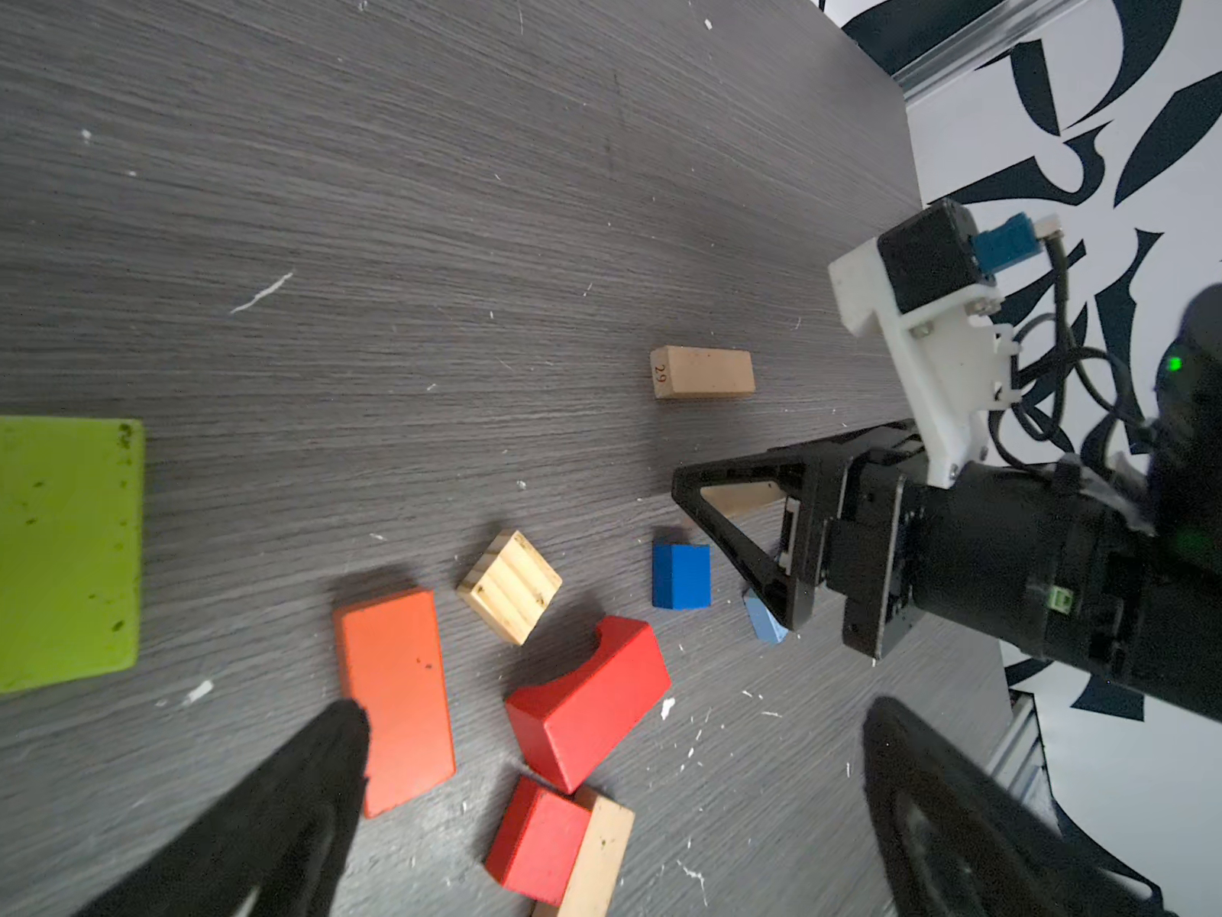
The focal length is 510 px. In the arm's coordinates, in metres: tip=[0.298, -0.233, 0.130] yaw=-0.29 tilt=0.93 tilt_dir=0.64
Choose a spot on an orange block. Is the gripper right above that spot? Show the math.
Orange block: at (389, 651)
Spot straight below the gripper: (411, 661)
Error right in the picture ~ -0.008 m
Error up in the picture ~ 0.003 m
Picture right, in the arm's axes = (cos(yaw), sin(yaw)) = (cos(-0.29), sin(-0.29)) = (0.958, -0.286)
Picture up, in the arm's axes = (-sin(yaw), cos(yaw)) = (0.286, 0.958)
Move = error right * picture right + error up * picture up = -0.008 * (0.958, -0.286) + 0.003 * (0.286, 0.958) = (-0.007, 0.005) m
New position = tip + move = (0.298, -0.233) + (-0.007, 0.005) = (0.291, -0.228) m
Length of the move = sqrt((-0.007)**2 + 0.005**2) = 0.009 m
Lined up (within 0.02 m)? 0.009 < 0.02, so yes
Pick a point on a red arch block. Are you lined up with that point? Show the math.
Red arch block: at (572, 717)
Spot straight below the gripper: (411, 661)
Error right in the picture ~ 0.057 m
Error up in the picture ~ -0.023 m
Picture right, in the arm's axes = (cos(yaw), sin(yaw)) = (cos(-0.29), sin(-0.29)) = (0.958, -0.286)
Picture up, in the arm's axes = (-sin(yaw), cos(yaw)) = (0.286, 0.958)
Move = error right * picture right + error up * picture up = 0.057 * (0.958, -0.286) + (-0.023) * (0.286, 0.958) = (0.048, -0.038) m
New position = tip + move = (0.298, -0.233) + (0.048, -0.038) = (0.346, -0.271) m
Length of the move = sqrt(0.048**2 + (-0.038)**2) = 0.061 m
Lined up (within 0.02 m)? 0.061 >= 0.02, so no
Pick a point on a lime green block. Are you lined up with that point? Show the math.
Lime green block: at (53, 472)
Spot straight below the gripper: (411, 661)
Error right in the picture ~ -0.092 m
Error up in the picture ~ 0.050 m
Picture right, in the arm's axes = (cos(yaw), sin(yaw)) = (cos(-0.29), sin(-0.29)) = (0.958, -0.286)
Picture up, in the arm's axes = (-sin(yaw), cos(yaw)) = (0.286, 0.958)
Move = error right * picture right + error up * picture up = -0.092 * (0.958, -0.286) + 0.050 * (0.286, 0.958) = (-0.074, 0.074) m
New position = tip + move = (0.298, -0.233) + (-0.074, 0.074) = (0.224, -0.159) m
Length of the move = sqrt((-0.074)**2 + 0.074**2) = 0.105 m
Lined up (within 0.02 m)? 0.105 >= 0.02, so no
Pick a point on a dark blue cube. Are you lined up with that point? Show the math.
Dark blue cube: at (679, 562)
Spot straight below the gripper: (411, 661)
Error right in the picture ~ 0.130 m
Error up in the picture ~ 0.030 m
Picture right, in the arm's axes = (cos(yaw), sin(yaw)) = (cos(-0.29), sin(-0.29)) = (0.958, -0.286)
Picture up, in the arm's axes = (-sin(yaw), cos(yaw)) = (0.286, 0.958)
Move = error right * picture right + error up * picture up = 0.130 * (0.958, -0.286) + 0.030 * (0.286, 0.958) = (0.133, -0.008) m
New position = tip + move = (0.298, -0.233) + (0.133, -0.008) = (0.431, -0.241) m
Length of the move = sqrt(0.133**2 + (-0.008)**2) = 0.133 m
Lined up (within 0.02 m)? 0.133 >= 0.02, so no
